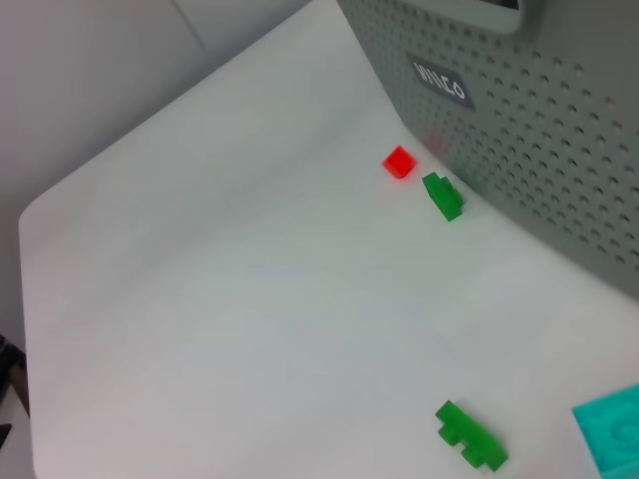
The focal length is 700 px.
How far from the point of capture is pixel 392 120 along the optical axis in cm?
52.7

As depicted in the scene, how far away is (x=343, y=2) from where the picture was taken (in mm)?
403

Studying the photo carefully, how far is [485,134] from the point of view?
1.078 ft

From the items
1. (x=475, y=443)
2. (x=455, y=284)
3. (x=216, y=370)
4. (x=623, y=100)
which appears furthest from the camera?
(x=216, y=370)

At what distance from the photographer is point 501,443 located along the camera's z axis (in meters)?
0.311

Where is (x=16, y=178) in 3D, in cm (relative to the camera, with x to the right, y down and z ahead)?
(-33.0, -6.6, 77.9)

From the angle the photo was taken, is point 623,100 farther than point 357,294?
No

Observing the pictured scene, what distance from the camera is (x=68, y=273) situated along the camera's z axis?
0.616 m

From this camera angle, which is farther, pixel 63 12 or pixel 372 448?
pixel 63 12

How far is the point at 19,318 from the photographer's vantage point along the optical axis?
0.870m

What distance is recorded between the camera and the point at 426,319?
38.0cm

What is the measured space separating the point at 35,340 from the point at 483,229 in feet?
1.205

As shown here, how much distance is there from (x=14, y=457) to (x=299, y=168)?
526mm

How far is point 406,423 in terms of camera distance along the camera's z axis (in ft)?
1.121

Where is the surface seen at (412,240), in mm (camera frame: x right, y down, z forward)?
(56, 1, 428)

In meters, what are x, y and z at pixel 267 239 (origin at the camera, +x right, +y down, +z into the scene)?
(-0.037, 0.000, 0.504)

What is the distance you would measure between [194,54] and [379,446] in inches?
21.91

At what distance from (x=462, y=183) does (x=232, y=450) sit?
0.208m

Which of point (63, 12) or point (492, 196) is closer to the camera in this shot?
point (492, 196)

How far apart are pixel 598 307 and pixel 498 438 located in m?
0.079

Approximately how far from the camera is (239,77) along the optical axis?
71.8cm

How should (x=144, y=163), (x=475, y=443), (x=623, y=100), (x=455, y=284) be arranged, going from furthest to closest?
1. (x=144, y=163)
2. (x=455, y=284)
3. (x=475, y=443)
4. (x=623, y=100)

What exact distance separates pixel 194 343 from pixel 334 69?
0.953 feet
